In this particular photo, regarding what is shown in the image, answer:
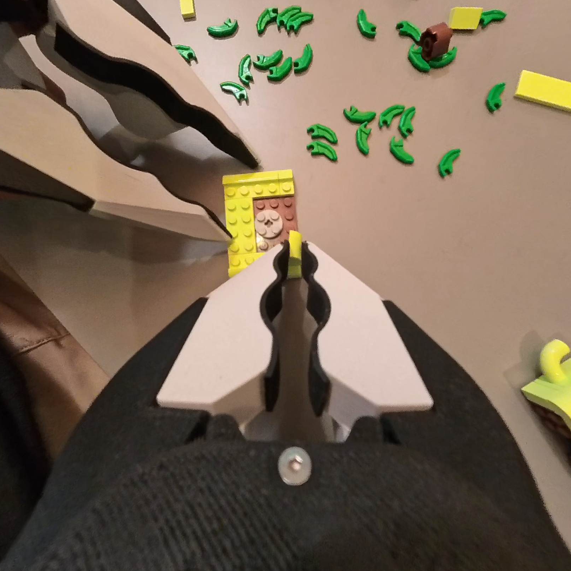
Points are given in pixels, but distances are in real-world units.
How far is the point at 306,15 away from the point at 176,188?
13.6 cm

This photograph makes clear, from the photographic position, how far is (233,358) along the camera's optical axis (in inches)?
2.99

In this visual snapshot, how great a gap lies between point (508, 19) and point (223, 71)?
182 millimetres

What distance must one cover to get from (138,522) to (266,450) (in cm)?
2.1

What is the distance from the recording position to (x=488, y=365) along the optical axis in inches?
6.17

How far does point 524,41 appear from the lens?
16.2cm

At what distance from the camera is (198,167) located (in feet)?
0.562

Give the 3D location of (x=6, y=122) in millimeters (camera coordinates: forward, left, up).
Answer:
(93, 90, 53)

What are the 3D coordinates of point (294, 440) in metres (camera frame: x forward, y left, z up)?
(0.162, -0.006, -0.085)

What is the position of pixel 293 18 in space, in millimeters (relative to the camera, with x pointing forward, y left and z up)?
(168, -6, 167)

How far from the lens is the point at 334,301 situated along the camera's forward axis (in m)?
0.093

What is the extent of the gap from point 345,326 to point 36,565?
0.073m

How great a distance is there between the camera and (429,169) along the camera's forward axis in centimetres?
16.3

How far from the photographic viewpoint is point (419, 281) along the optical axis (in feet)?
0.528

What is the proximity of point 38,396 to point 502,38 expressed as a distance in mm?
370

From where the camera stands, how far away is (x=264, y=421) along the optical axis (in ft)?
0.535

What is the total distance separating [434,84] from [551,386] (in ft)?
0.598

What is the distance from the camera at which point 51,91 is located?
144mm

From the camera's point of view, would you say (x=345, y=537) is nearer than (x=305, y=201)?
Yes
